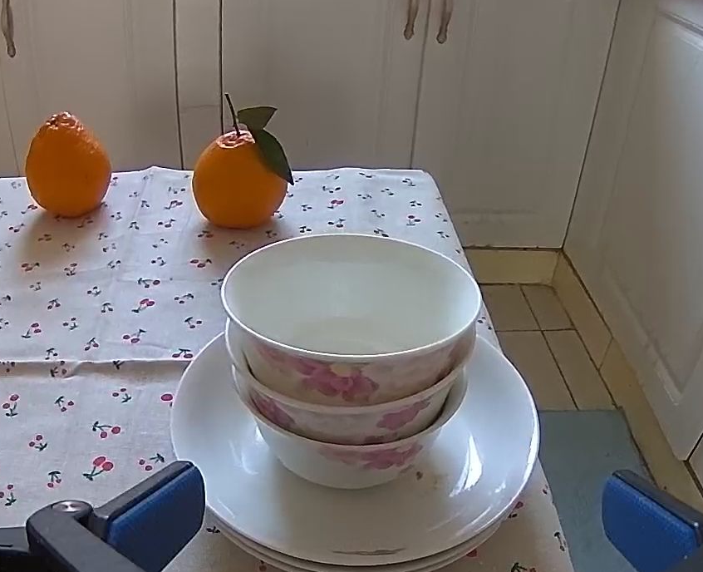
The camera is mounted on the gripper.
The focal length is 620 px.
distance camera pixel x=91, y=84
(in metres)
about 1.085 metres

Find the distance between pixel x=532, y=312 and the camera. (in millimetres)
about 1343 millimetres

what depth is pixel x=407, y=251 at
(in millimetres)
about 303 millimetres

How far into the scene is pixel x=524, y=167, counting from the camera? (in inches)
about 49.3 inches

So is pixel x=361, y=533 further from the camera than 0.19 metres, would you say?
yes

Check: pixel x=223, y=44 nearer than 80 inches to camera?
yes

